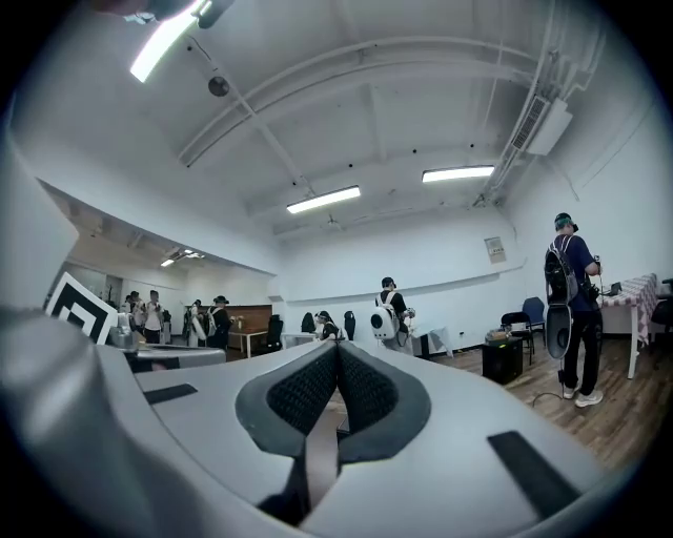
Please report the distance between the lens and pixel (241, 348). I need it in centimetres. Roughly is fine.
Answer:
approx. 401 centimetres
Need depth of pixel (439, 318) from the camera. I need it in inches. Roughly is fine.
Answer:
approx. 117 inches
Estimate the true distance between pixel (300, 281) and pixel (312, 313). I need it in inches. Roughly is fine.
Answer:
approx. 36 inches
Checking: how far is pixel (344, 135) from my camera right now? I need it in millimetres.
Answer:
approx. 2016 millimetres
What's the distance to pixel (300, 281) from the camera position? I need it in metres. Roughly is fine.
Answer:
approx. 4.10 metres
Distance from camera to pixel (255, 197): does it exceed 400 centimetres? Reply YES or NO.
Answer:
NO
